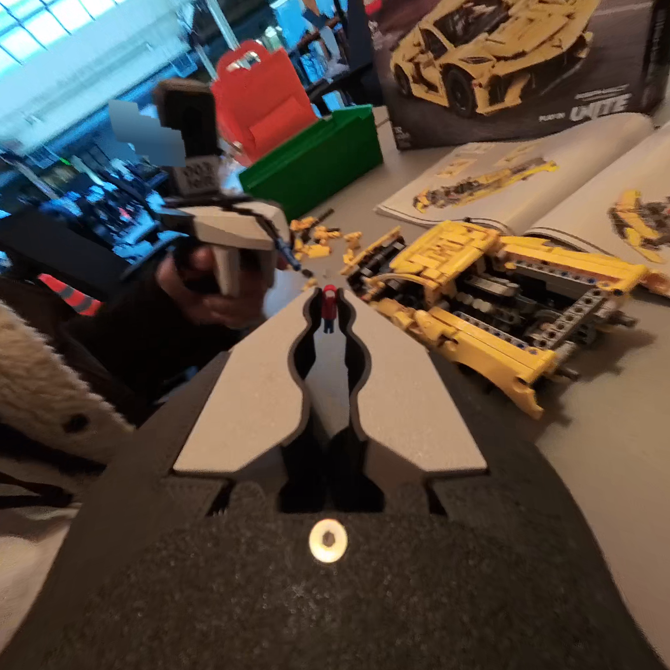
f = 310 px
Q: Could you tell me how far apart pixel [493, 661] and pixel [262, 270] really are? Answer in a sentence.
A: It comes to 23.9 centimetres.
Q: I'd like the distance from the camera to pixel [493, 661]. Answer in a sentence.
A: It's roughly 4.0 centimetres from the lens.
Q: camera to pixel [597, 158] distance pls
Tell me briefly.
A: 30.2 centimetres, roughly.
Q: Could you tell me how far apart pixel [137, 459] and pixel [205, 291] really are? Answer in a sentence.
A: I'd say 21.3 centimetres.
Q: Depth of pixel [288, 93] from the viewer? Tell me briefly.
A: Around 99.2 centimetres.
